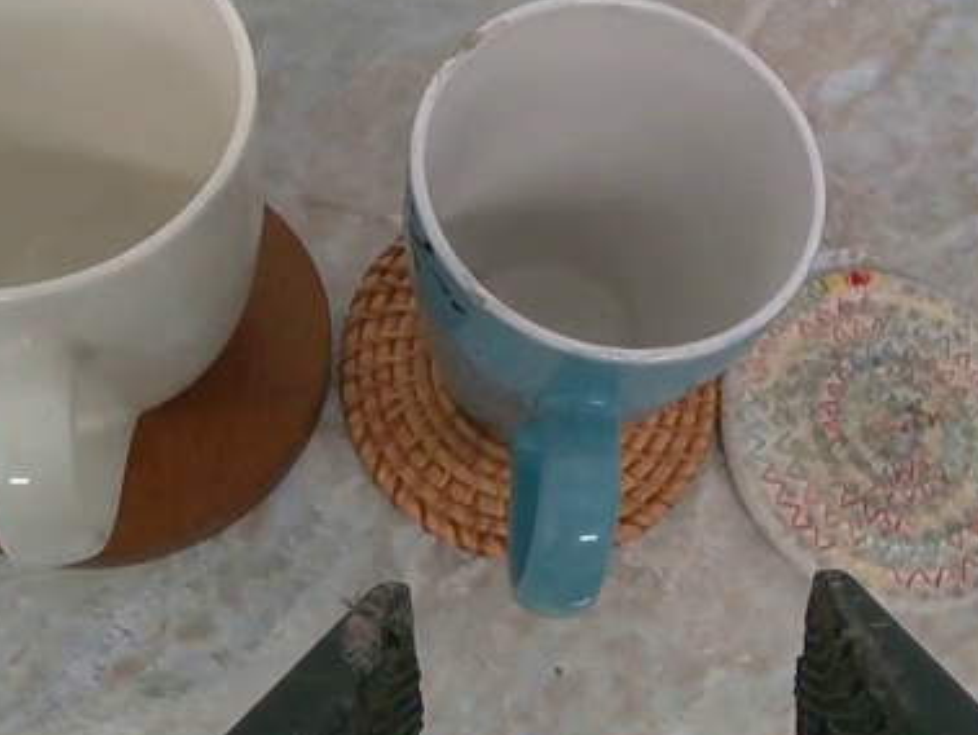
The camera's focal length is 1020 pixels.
Question: Which border of the frame, right or left, lies nearest the multicoloured woven coaster seen at column 886, row 433?
Answer: right

Question: If the picture were rotated 270 degrees clockwise, would the blue mug seen at column 614, row 192 appear below or above the white mug seen at column 16, row 81?
Answer: above

Question: Turned a quarter turn counterclockwise, would the blue mug seen at column 614, row 192 sit above the white mug seen at column 16, row 81 in the picture?
Answer: yes

